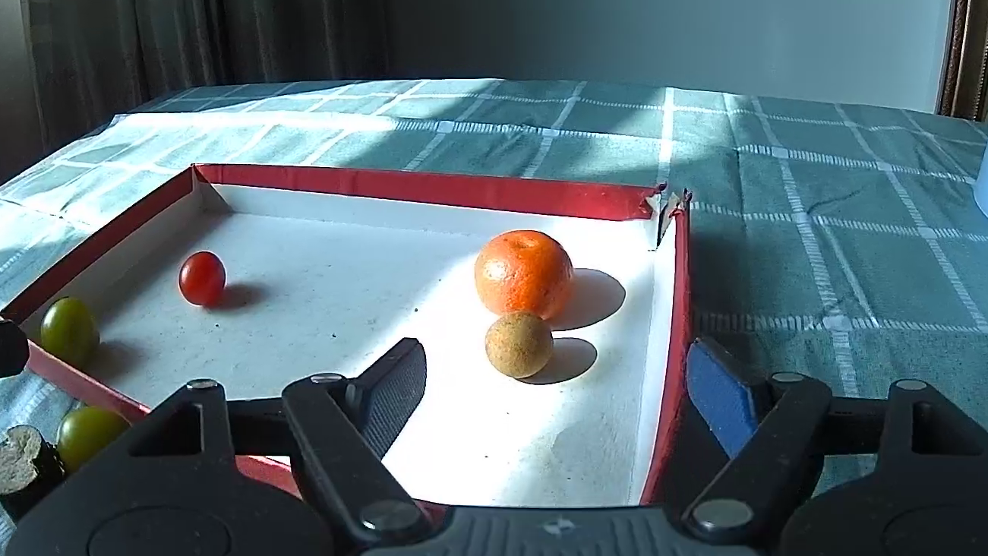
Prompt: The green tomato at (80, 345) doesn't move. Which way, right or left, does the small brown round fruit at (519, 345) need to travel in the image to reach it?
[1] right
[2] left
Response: 2

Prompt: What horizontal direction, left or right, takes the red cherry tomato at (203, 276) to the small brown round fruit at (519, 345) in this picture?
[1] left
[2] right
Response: 2

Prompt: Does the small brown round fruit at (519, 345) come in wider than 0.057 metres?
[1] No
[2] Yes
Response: 1

